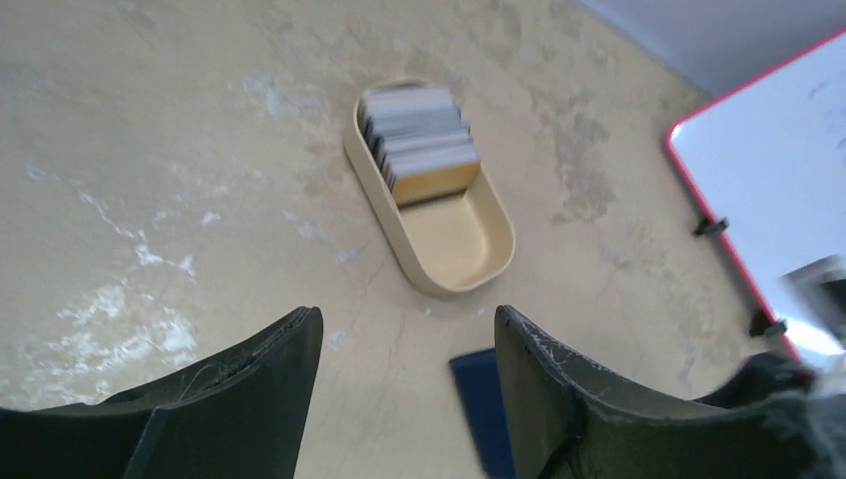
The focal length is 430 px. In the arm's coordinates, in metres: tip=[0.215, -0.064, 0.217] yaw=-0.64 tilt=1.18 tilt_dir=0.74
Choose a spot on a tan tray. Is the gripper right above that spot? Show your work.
Tan tray: at (450, 234)
Going straight down, the gripper lands at: (302, 350)
Offset right in the image ≈ 0.125 m
Offset up in the image ≈ 0.110 m
Image right, in the arm's axes = (cos(yaw), sin(yaw)) = (cos(-0.64), sin(-0.64)) = (0.802, -0.597)
Image up, in the arm's axes = (-sin(yaw), cos(yaw)) = (0.597, 0.802)
Move = offset right × image right + offset up × image up = 0.125 × (0.802, -0.597) + 0.110 × (0.597, 0.802) = (0.166, 0.014) m
New position = tip + move = (0.215, -0.064) + (0.166, 0.014) = (0.381, -0.050) m
Length of the move = √(0.166² + 0.014²) = 0.167 m
Lined up (within 0.02 m)? 0.167 ≥ 0.02, so no
